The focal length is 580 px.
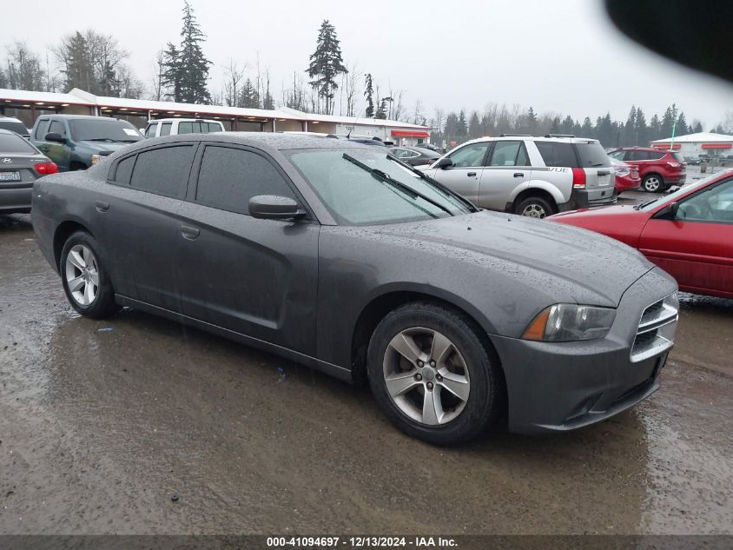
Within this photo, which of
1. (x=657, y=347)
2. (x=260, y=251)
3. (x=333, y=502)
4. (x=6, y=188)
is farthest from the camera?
(x=6, y=188)

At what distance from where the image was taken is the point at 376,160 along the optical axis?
4293mm

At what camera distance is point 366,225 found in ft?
11.3

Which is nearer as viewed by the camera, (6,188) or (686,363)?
(686,363)

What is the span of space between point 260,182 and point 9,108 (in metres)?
39.7

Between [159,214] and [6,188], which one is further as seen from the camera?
[6,188]

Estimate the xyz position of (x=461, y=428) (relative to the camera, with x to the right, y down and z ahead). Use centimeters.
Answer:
(47, 76, 287)

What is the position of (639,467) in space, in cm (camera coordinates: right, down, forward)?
(135, 95, 285)

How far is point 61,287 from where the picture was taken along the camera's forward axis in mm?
5947

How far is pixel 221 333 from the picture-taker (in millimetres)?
3888

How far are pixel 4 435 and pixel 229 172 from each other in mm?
2036

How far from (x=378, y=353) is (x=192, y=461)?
3.55 feet

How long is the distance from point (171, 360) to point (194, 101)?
7427 cm

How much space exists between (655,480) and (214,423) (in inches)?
89.5

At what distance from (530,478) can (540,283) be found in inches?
36.6

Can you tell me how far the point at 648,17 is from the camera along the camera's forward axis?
1563 millimetres

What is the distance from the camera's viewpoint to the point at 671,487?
106 inches

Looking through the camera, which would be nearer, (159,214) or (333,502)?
(333,502)

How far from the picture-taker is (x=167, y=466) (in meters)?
2.80

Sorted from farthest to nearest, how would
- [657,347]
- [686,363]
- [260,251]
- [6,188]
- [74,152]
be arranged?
[74,152] > [6,188] > [686,363] > [260,251] > [657,347]

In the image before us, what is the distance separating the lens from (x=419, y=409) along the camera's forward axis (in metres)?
3.09

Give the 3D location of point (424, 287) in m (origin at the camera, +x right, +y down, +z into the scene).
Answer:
(0.29, 0.06, 2.92)

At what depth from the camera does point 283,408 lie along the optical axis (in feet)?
11.2
